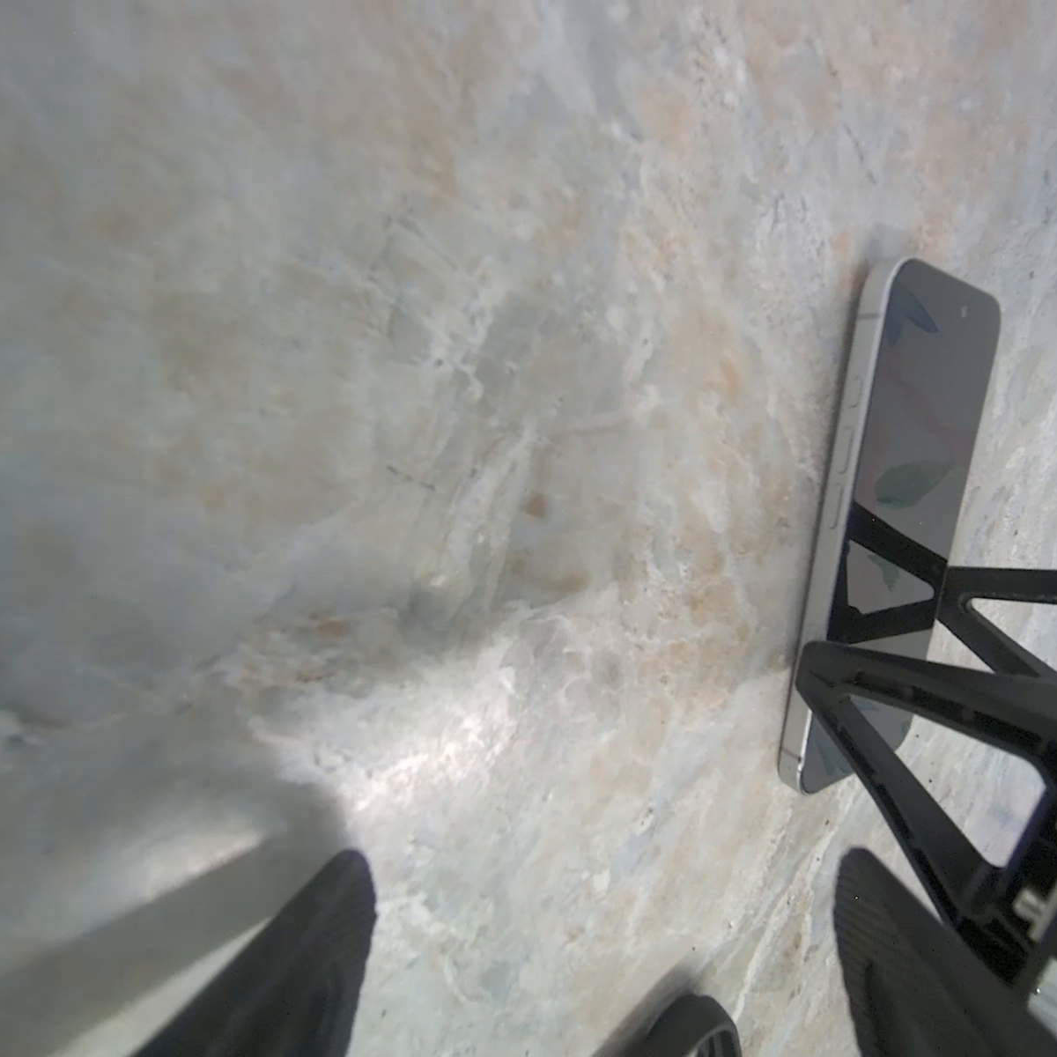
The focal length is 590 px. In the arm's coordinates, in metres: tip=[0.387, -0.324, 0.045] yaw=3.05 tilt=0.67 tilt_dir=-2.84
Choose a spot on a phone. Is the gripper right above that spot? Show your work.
Phone: pixel (927, 332)
Where the gripper would land: (504, 784)
Gap right in the image ≈ 0.128 m
Gap up in the image ≈ 0.087 m
Image right, in the arm's axes = (cos(yaw), sin(yaw)) = (cos(3.05), sin(3.05)) = (-0.996, 0.091)
Image up, in the arm's axes = (-sin(yaw), cos(yaw)) = (-0.091, -0.996)
Move = gap right · image right + gap up · image up = 0.128 · (-0.996, 0.091) + 0.087 · (-0.091, -0.996) = (-0.135, -0.075) m
Goal = tip + move = (0.387, -0.324) + (-0.135, -0.075) = (0.252, -0.399) m
Distance to move = √((-0.135)² + (-0.075)²) = 0.154 m
Lined up (within 0.02 m)? 0.154 ≥ 0.02, so no
